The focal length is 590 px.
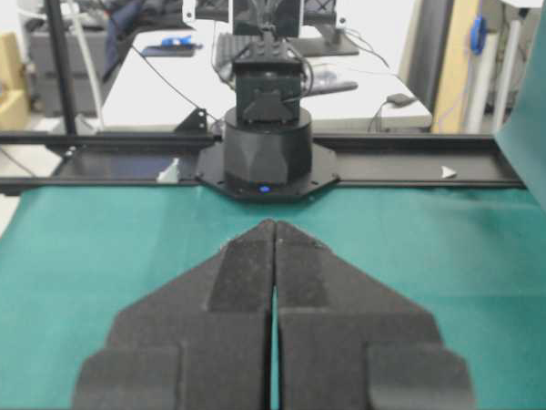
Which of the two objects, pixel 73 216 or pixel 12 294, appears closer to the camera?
pixel 12 294

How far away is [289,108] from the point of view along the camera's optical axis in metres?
0.76

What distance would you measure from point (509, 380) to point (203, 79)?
91.3cm

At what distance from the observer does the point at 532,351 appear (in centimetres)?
54.8

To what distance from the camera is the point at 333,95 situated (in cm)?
120.9

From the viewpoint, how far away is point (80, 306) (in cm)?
58.8

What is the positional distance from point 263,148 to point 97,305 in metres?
0.30

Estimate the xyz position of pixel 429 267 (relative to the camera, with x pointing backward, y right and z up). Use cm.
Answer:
(-66.2, 17.6, -7.0)

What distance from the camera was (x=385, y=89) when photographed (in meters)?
1.24

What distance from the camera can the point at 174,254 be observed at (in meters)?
0.67

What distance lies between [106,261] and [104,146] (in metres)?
0.33

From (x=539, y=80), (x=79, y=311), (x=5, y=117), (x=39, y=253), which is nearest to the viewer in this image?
(x=79, y=311)

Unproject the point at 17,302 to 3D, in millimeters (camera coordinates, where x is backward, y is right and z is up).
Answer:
(-592, -256, -97)

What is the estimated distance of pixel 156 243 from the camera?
0.69 meters

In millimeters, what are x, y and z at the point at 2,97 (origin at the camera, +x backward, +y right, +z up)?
(-3120, -1421, 566)

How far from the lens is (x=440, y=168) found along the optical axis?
88.6 centimetres

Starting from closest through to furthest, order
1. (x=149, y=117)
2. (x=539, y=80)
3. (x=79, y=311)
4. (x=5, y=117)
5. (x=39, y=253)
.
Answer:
(x=79, y=311)
(x=39, y=253)
(x=539, y=80)
(x=149, y=117)
(x=5, y=117)

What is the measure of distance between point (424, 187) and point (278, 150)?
0.718ft

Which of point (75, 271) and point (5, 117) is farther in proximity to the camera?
point (5, 117)

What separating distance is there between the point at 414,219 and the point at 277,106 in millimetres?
226

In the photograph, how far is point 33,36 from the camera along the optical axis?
2.93 meters

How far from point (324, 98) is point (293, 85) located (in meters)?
0.47
